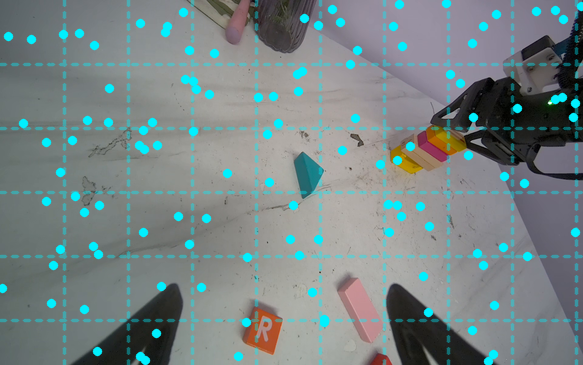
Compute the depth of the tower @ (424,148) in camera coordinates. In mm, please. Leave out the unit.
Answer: 370
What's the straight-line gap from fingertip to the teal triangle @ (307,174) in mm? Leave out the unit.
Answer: 199
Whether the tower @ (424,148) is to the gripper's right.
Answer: Yes.
